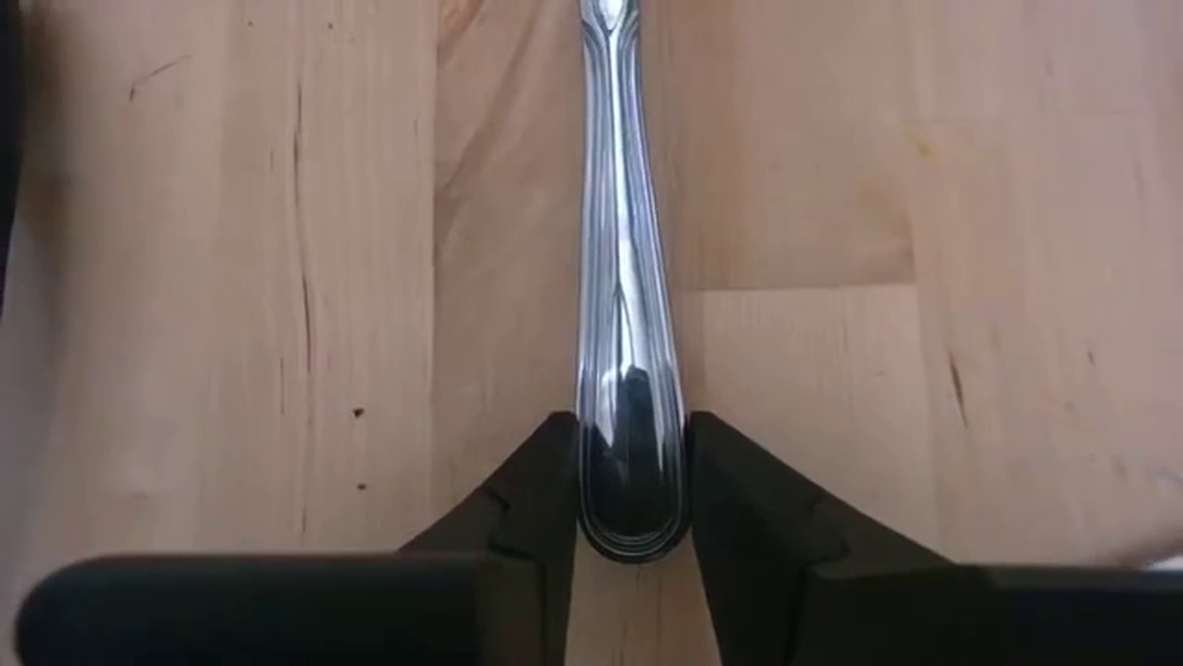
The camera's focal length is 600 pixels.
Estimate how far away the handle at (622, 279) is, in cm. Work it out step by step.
True size ≈ 1.4 cm
Edge pixels: (580, 281), (665, 278)
Apparent size = √((665 - 580)² + (281 - 278)²) = 85 px
Depth = focal length × true size / apparent size = 600 × 1.4 / 85 = 9.9 cm
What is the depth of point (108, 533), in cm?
10.5
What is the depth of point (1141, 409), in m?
0.096
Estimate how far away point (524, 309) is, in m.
0.104
